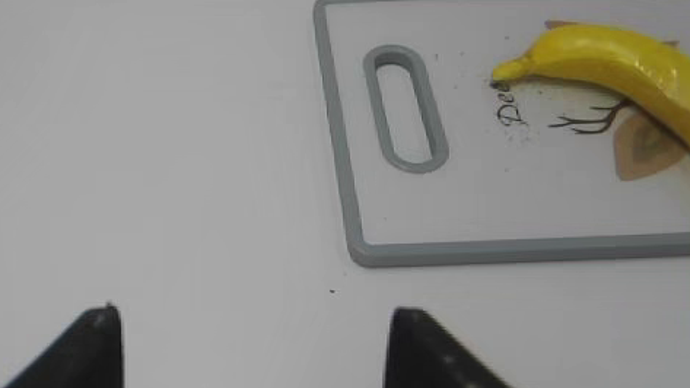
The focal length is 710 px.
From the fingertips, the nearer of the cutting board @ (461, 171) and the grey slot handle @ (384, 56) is the cutting board.
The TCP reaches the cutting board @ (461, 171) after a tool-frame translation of 126 mm to the right, 74 mm down and 295 mm forward.
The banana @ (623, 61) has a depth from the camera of 436 mm.
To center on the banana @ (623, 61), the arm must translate right.
